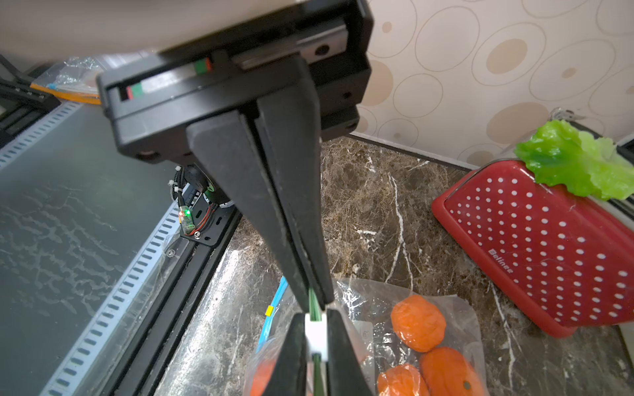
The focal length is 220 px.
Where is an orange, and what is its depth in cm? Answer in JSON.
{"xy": [419, 323], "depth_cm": 31.2}
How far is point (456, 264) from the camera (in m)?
0.42
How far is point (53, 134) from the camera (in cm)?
47.5
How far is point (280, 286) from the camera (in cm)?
37.0
